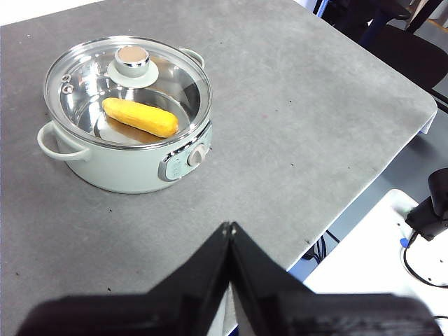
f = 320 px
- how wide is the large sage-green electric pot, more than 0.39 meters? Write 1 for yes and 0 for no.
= 0
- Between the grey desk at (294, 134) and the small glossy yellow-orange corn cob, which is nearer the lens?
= small glossy yellow-orange corn cob
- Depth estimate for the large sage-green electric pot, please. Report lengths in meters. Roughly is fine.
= 0.44
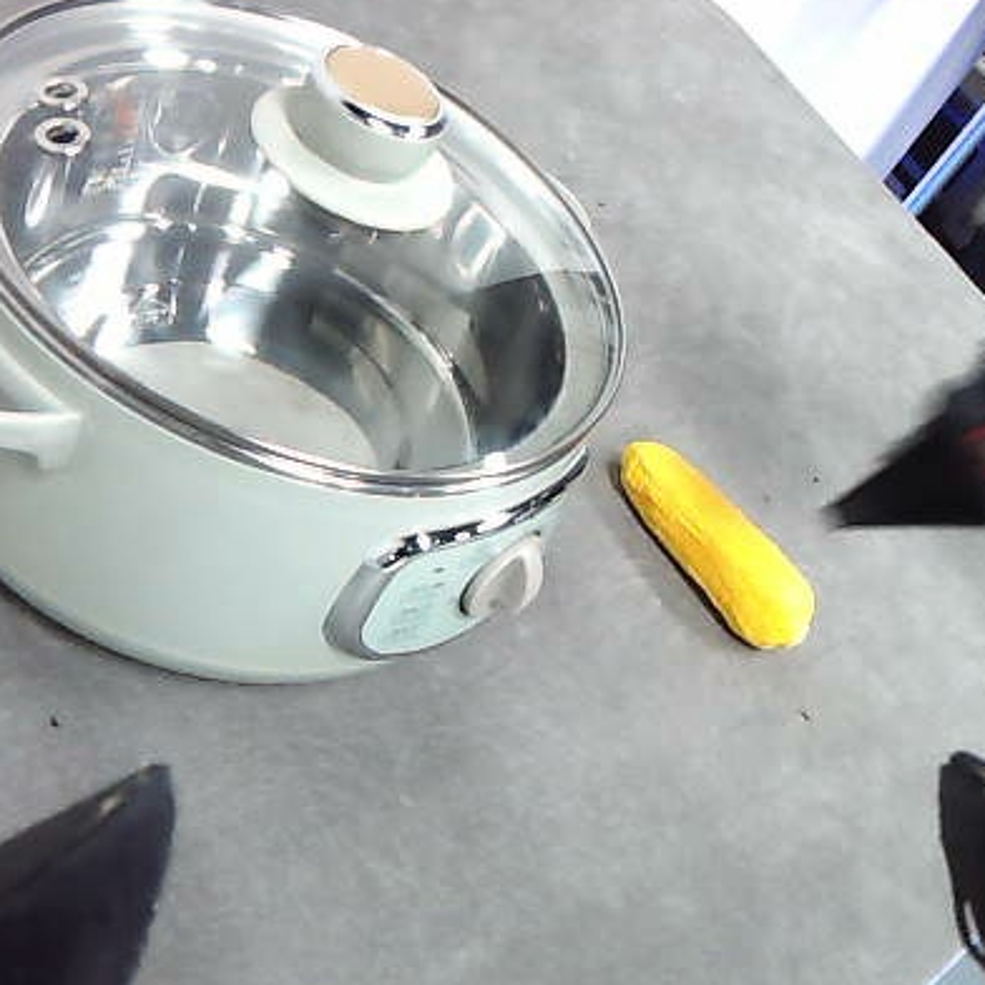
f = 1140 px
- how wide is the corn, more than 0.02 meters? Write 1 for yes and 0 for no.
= 1
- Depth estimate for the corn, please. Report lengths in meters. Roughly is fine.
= 0.58
